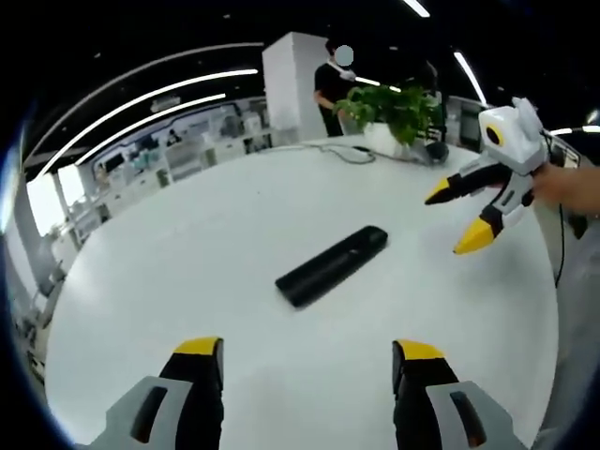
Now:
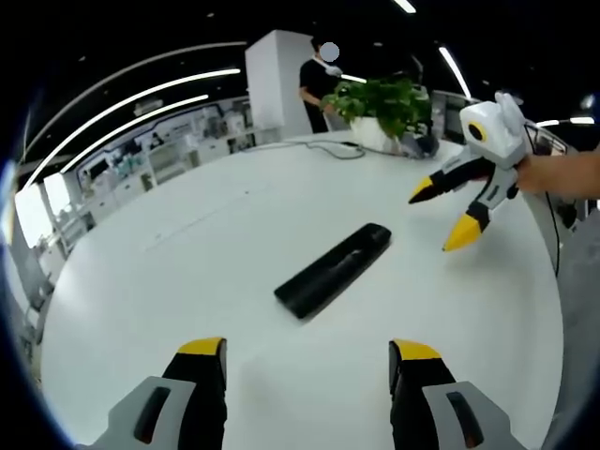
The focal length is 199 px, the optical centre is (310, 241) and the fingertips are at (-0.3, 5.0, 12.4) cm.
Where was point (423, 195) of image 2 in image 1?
[439, 197]
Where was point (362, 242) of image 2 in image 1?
[360, 243]
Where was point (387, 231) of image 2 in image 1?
[385, 233]
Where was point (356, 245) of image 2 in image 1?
[354, 245]
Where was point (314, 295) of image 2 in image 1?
[312, 286]
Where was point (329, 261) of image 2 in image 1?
[328, 258]
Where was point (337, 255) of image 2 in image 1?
[335, 252]
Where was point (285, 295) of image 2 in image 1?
[285, 285]
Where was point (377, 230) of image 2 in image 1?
[375, 232]
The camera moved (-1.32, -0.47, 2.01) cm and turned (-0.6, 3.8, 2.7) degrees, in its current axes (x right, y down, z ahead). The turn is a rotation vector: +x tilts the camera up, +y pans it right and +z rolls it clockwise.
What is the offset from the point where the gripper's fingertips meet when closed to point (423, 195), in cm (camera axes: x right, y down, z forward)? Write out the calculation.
In image 1: (439, 197)
Lens distortion: too large to triangulate
Depth by eye ≈ 24.6 cm
Right of the camera ≈ 16.1 cm
Down from the camera ≈ -6.6 cm
From the fingertips = (right, down, depth) - fingertips = (16.1, -6.6, 24.6) - (-0.3, 5.0, 12.4) = (16.4, -11.6, 12.2) cm
If I closed now, would that point be between the fingertips? no
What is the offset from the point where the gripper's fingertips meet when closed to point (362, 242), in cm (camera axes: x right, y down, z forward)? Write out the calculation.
In image 1: (360, 243)
Lens distortion: small
Corrected for the turn = (360, 243) rotated by (0.6, -3.8, -2.7) degrees = (346, 239)
Shift in x = 346 - 362 = -16 px
Pixels from centre = 346 - 310 = 36 px
Depth = (focal length · move right - pixels from centre · move ahead) / shift = (199 · (-1.32) - 36 · 2.01) / (-16) = (-262.68 - 72.36) / (-16) = -335.04 / (-16) = 20.9 cm
Right of the camera = (x - centre x) · depth / focal length = (362 - 310) · 20.9 / 199 = 5.5 cm
Down from the camera = (y - centre y) · depth / focal length = (242 - 241) · 20.9 / 199 = 0.1 cm
From the fingertips = (right, down, depth) - fingertips = (5.5, 0.1, 20.9) - (-0.3, 5.0, 12.4) = (5.8, -4.9, 8.5) cm
If I closed now, would that point be between the fingertips? no
